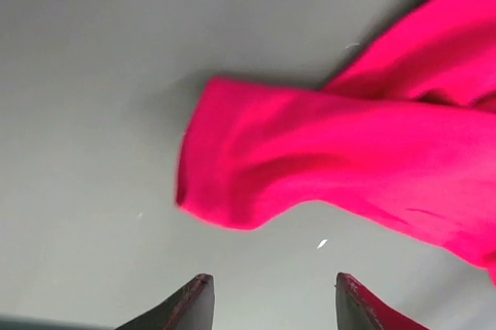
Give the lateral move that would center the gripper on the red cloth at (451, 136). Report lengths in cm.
Roughly 10.0 cm right.
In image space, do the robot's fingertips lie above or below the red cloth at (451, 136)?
The robot's fingertips appear below the red cloth at (451, 136) in the 2D image.
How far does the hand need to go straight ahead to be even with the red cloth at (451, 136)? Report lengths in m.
About 0.100 m, forward only.
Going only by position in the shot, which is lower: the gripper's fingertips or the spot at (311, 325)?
The spot at (311, 325) is lower in the shot.
